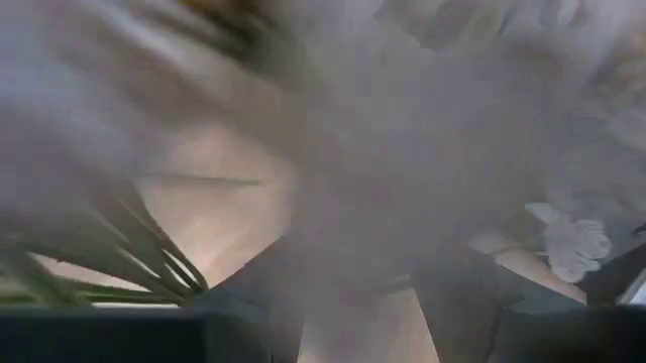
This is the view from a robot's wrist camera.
If I'm looking through this camera, how far away is the spot at pixel [488, 335] (meters)?

0.064 metres

The spot at pixel [517, 307] and the spot at pixel [509, 333]: distance (meters)?

0.005 metres

Can you measure the spot at pixel [496, 315] to the spot at pixel [46, 338] (meters)?

0.068 metres

More than 0.02 metres between the camera and the spot at pixel [85, 330]? Yes or no?

yes

Between the spot at pixel [46, 338] and the spot at pixel [509, 333], which is at greater depth?

the spot at pixel [509, 333]

please estimate depth for the spot at pixel [502, 298]
[meters]

0.059 metres

Tell me the distance from the viewpoint to the spot at pixel [496, 315]. [meters]

0.061 metres

depth of the spot at pixel [517, 307]
[meters]

0.057 metres

